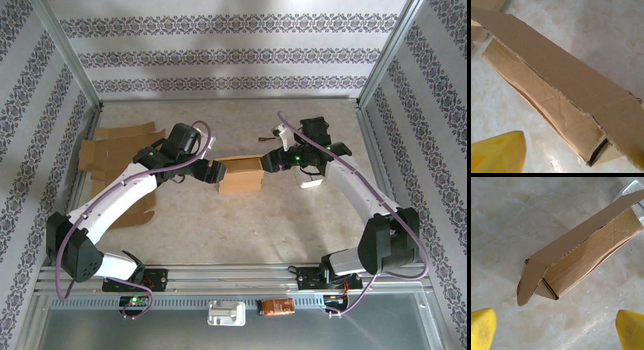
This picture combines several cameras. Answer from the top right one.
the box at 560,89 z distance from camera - 11 cm.
